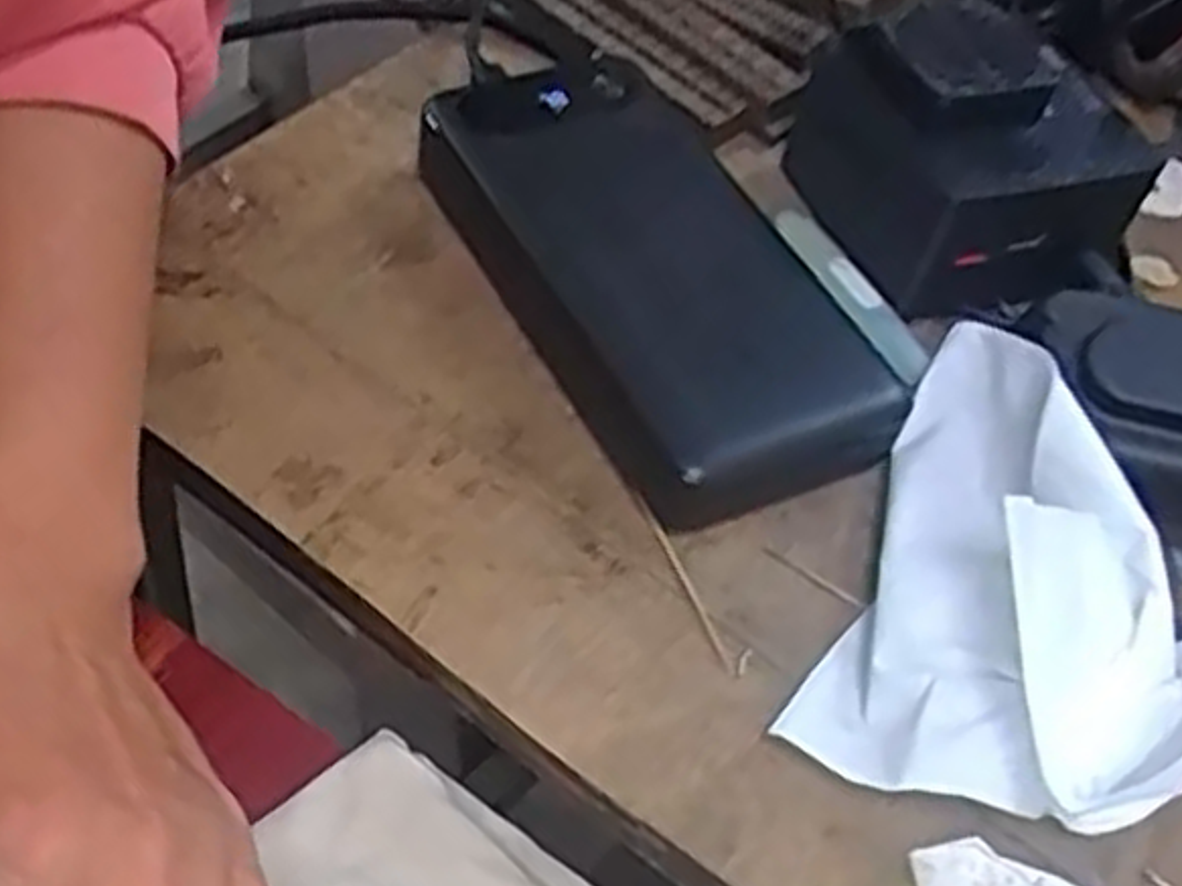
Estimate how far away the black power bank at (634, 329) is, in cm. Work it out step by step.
Opposite edges: (470, 86), (802, 493)
Real size ~ 14.5 cm
Size in the image = sqrt((802 - 470)**2 + (493 - 86)**2) = 525 px
Focal length ~ 1350 px
Depth = focal length * real size / size in the image = 1350 * 14.5 / 525 = 37.3 cm
